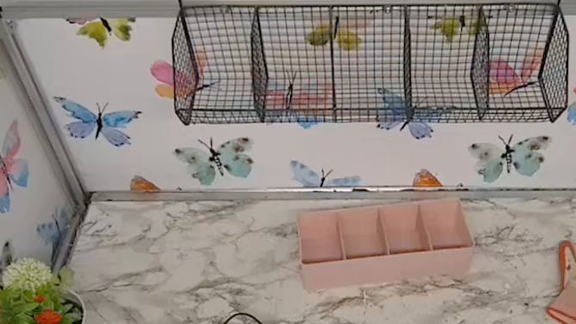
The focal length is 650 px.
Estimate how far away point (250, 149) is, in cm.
121.3
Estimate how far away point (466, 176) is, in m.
1.264
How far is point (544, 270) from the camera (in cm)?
112.2
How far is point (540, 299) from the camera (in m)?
1.083
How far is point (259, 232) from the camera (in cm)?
117.9
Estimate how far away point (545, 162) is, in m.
1.241
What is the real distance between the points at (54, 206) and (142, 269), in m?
0.235
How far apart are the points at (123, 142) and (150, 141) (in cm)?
4.8
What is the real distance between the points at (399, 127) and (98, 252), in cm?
58.3
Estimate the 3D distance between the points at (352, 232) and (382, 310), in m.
0.175
